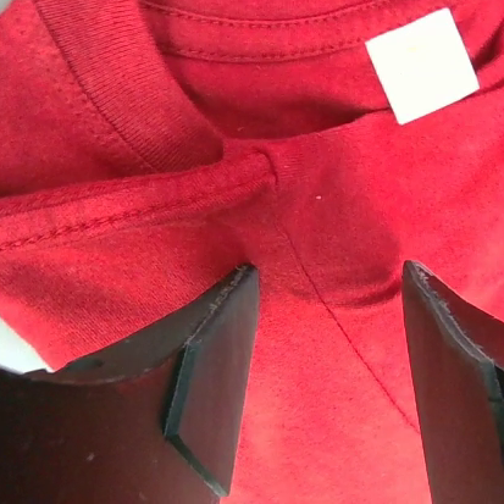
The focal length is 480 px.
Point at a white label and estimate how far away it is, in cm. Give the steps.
Position in the image: (420, 59)
Edge pixels: (406, 25), (441, 108)
Size in the image = √((441 - 406)² + (108 - 25)²) = 90 px
Physical size ≈ 2.6 cm
Depth = focal length · physical size / size in the image = 480 · 2.6 / 90 = 13.9 cm
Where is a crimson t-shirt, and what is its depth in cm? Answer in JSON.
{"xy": [167, 118], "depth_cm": 11.8}
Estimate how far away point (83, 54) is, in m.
0.107
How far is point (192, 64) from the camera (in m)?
0.119
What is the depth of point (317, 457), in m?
0.180
